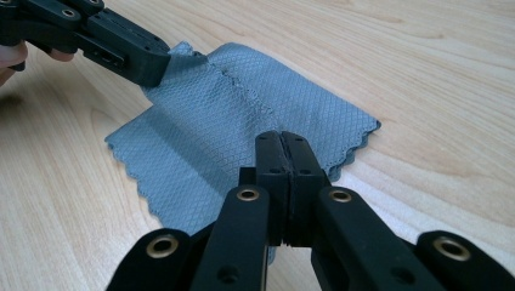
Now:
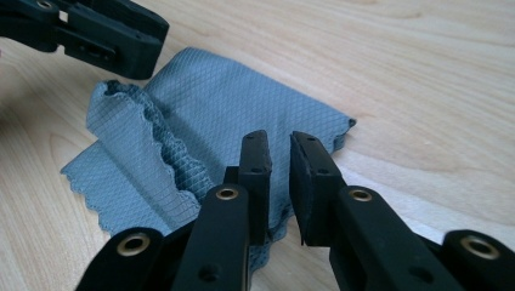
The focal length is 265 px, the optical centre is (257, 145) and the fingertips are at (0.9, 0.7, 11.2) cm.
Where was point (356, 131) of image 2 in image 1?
[379, 132]
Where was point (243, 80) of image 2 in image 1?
[281, 76]
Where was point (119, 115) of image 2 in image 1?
[167, 94]
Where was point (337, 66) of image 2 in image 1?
[362, 74]
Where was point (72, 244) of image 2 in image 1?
[109, 206]
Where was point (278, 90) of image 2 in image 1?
[312, 87]
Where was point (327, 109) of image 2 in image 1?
[357, 109]
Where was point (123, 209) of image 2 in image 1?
[160, 179]
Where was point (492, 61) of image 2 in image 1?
[507, 83]
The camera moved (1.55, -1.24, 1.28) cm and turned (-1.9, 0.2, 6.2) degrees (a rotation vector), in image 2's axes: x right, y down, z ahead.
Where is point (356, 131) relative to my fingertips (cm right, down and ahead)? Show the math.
Same point in image 1: (379, 132)
Lens distortion: small
With the camera's turn undone = (379, 132) rotated by (1.9, -0.2, -6.2) degrees = (376, 110)
Disparity in y = 110 - 131 = -21 px
Pixels from centre = 110 - 145 = -35 px
Depth = (focal length * move down - pixels from centre * move ahead) / disparity = (265 * (-1.24) - (-35) * 1.28) / (-21) = (-328.6 - (-44.8)) / (-21) = -283.8 / (-21) = 13.5 cm
Right of the camera = (x - centre x) * depth / focal length = (356 - 257) * 13.5 / 265 = 5.0 cm
Down from the camera = (y - centre y) * depth / focal length = (131 - 145) * 13.5 / 265 = -0.7 cm
From the fingertips = (right, down, depth) - fingertips = (5.0, -0.7, 13.5) - (0.9, 0.7, 11.2) = (4.1, -1.4, 2.3) cm
Would closing now pinch that exact spot? no
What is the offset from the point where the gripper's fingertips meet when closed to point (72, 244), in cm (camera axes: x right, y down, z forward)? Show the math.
Same point in image 1: (109, 206)
Lens distortion: small
With the camera's turn undone = (109, 206) rotated by (1.9, -0.2, -6.2) degrees = (116, 212)
Disparity in x = 116 - 72 = 44 px
Pixels from centre = 116 - 257 = -141 px
Depth = (focal length * move right - pixels from centre * move ahead) / disparity = (265 * 1.55 - (-141) * 1.28) / 44 = (410.75 - (-180.48)) / 44 = 591.23 / 44 = 13.4 cm
Right of the camera ~ -9.5 cm
Down from the camera ~ 5.1 cm
From the fingertips = (right, down, depth) - fingertips = (-9.5, 5.1, 13.4) - (0.9, 0.7, 11.2) = (-10.4, 4.4, 2.2) cm
Would closing now pinch that exact spot? no
